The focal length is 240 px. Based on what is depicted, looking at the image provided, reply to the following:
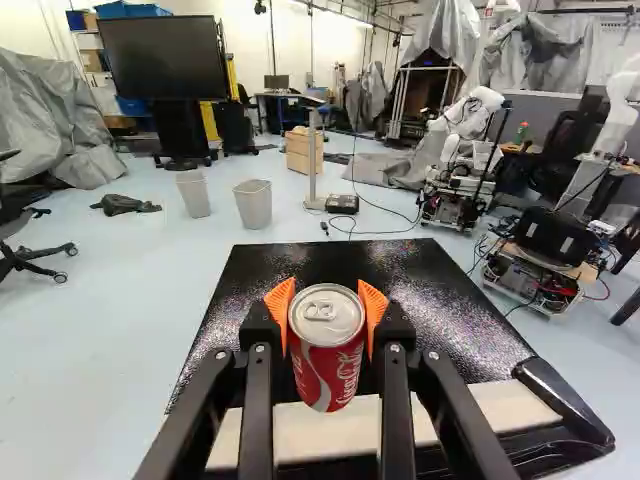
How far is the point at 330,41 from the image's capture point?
703.7 cm

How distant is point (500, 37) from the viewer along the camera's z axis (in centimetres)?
253.6

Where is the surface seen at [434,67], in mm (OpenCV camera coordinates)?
(1797, -3143, 4029)

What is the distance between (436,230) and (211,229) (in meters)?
2.150

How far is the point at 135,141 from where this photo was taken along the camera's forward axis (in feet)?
15.481

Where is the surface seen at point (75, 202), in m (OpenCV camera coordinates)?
(-2.872, -0.551, 2.630)

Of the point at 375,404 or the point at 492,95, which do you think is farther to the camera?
the point at 492,95

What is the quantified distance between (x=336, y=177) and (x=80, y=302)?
307.8cm

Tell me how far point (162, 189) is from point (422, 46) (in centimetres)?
475.0

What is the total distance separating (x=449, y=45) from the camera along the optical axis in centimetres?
395.3

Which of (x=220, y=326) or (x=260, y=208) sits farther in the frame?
(x=260, y=208)

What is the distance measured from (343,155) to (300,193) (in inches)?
89.90

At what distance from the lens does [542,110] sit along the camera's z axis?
8.132 ft

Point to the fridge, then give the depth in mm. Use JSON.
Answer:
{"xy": [449, 310], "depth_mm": 386}

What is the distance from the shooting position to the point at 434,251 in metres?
0.530

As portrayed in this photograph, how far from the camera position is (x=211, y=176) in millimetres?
3538

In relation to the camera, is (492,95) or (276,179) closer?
(492,95)

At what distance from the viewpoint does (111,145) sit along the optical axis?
3.387m
